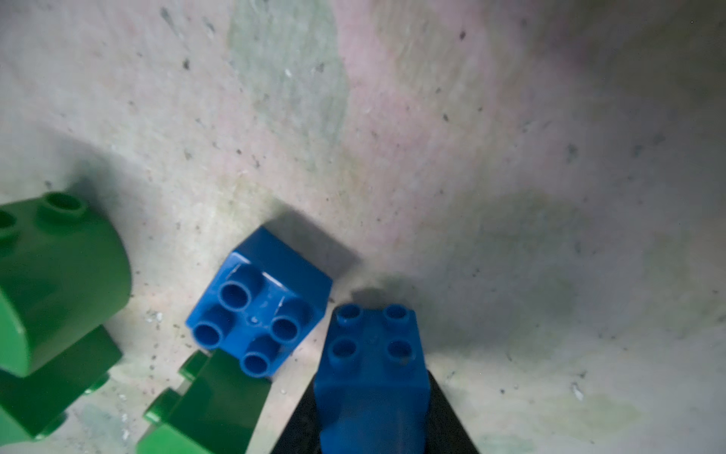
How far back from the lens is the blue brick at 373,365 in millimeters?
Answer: 72
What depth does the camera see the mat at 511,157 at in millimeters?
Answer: 79
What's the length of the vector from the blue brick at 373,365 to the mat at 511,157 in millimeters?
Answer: 71
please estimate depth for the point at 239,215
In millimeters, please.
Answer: 86
